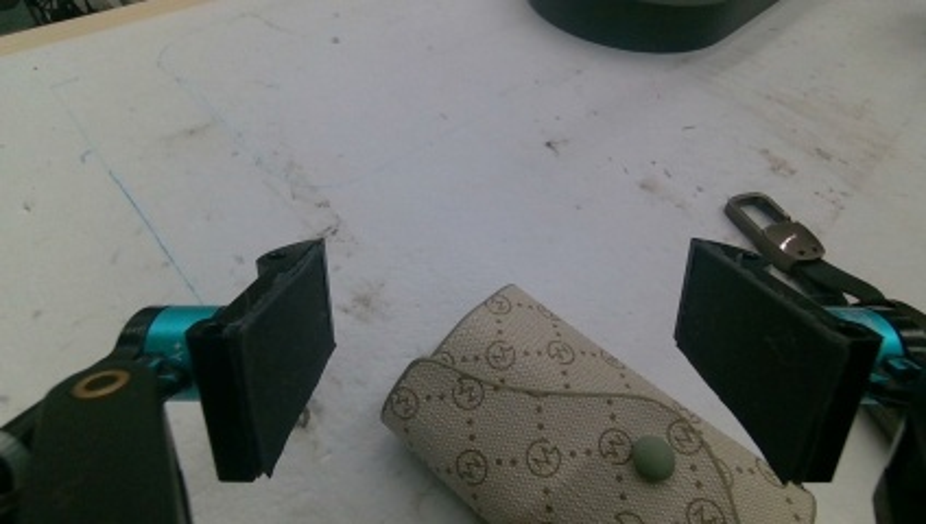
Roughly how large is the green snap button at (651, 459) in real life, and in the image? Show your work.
Physical size ≈ 1.0 cm
Endpoints: (651, 435), (651, 481)
Apparent size = 481 - 435 = 46 px
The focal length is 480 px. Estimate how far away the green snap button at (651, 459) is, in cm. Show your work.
Distance = focal length · physical size / apparent size = 480 · 1.0 / 46 = 10.4 cm
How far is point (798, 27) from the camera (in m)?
0.346
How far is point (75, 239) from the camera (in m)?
0.184
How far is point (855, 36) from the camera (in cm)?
34.2
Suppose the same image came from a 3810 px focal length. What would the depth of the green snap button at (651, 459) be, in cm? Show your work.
Distance = focal length · physical size / apparent size = 3810 · 1.0 / 46 = 82.8 cm
